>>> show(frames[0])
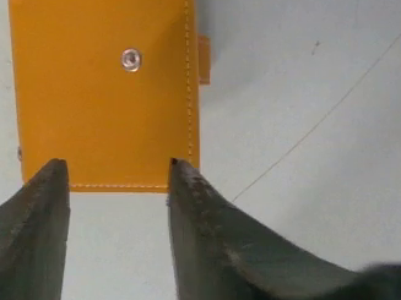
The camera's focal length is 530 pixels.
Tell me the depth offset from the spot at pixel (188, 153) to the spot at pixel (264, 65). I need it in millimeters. 57 mm
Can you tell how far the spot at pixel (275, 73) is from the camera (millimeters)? 264 mm
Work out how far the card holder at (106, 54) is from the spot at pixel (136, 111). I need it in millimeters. 25 mm
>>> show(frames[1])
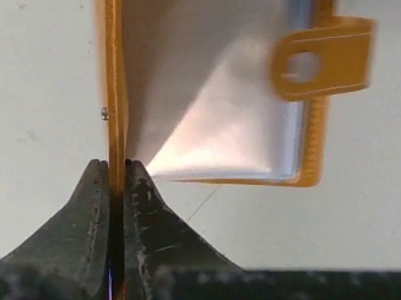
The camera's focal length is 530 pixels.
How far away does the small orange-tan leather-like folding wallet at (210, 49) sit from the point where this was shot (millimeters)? 160 mm
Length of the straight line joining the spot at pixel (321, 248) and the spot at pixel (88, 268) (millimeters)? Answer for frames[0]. 121 mm
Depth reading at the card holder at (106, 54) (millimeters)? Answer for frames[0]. 202 mm
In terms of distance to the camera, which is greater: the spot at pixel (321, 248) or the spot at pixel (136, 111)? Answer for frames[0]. The spot at pixel (321, 248)
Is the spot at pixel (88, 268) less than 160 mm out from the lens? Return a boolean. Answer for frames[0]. False
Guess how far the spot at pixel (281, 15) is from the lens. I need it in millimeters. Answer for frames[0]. 260 mm
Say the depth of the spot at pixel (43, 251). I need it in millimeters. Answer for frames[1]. 83 mm
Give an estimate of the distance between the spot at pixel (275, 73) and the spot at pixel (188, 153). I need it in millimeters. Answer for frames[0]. 82 mm
